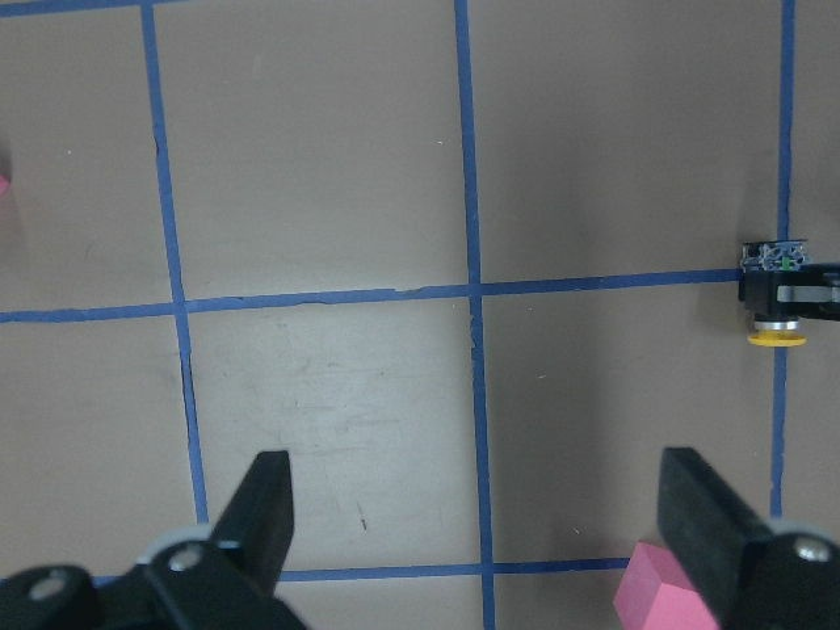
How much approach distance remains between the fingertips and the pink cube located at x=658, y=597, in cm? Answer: 25.2
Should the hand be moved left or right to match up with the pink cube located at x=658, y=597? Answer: right
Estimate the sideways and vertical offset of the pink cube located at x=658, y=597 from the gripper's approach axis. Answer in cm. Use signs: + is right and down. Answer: [14.9, 22.6]
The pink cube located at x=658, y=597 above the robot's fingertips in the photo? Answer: no
